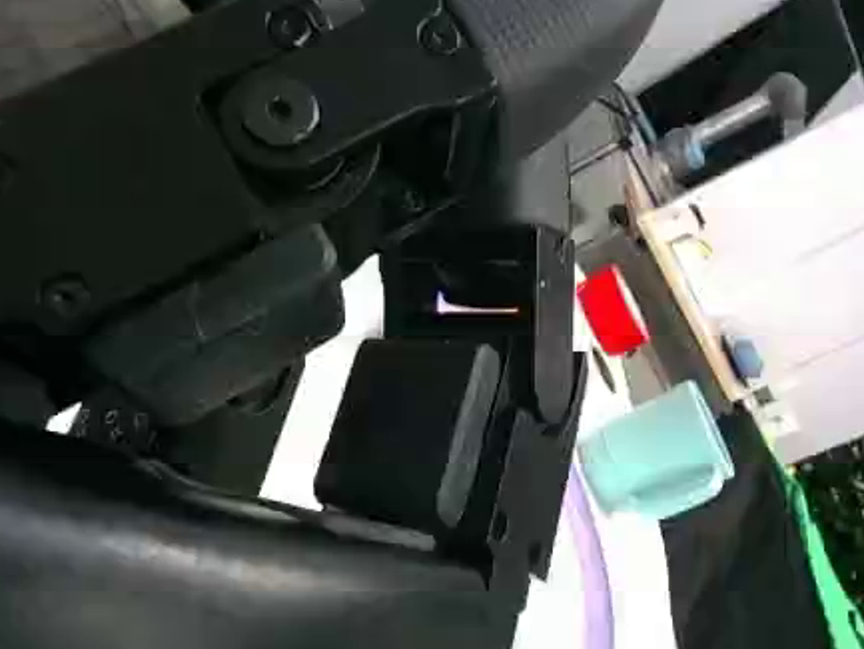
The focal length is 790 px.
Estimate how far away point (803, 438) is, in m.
2.579
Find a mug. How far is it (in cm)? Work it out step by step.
Location: (659, 460)
Edge pixels: (630, 411), (680, 511)
Size in the image = sqrt((680 - 630)^2 + (511 - 411)^2) = 112 px
Physical size: about 8.3 cm
Depth = focal length * physical size / size in the image = 790 * 8.3 / 112 = 58.5 cm
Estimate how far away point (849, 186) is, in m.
2.114
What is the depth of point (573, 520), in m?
0.430
